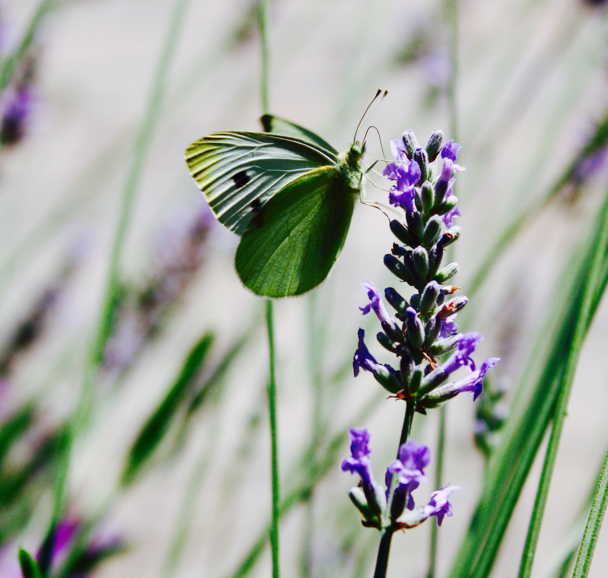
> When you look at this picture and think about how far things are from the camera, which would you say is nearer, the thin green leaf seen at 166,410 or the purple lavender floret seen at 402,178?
The nearer one is the purple lavender floret.
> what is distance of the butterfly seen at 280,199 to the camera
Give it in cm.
15.1 cm, roughly.
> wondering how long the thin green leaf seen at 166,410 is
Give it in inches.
It comes to about 1.2 in.
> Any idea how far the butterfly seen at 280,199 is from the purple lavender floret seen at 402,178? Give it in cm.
My estimate is 4.4 cm.
